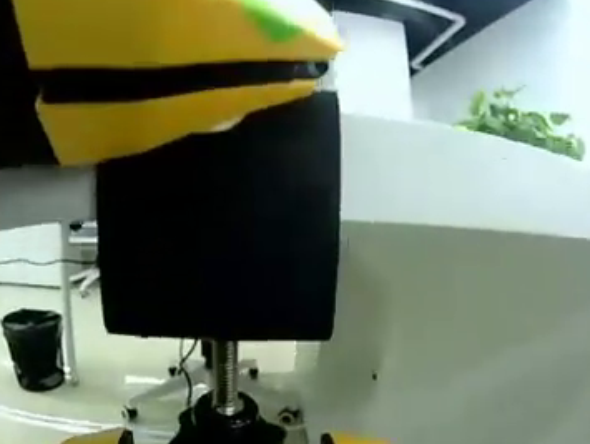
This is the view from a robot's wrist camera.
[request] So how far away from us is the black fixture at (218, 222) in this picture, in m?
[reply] 0.064 m.
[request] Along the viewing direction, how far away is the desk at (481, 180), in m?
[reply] 0.076 m.
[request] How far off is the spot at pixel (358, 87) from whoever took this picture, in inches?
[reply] 115.7 in.
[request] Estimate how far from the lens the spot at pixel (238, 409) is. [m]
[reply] 0.090 m.
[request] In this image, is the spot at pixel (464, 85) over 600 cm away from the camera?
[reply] No.
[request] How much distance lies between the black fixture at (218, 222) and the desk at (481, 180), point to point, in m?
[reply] 0.062 m.
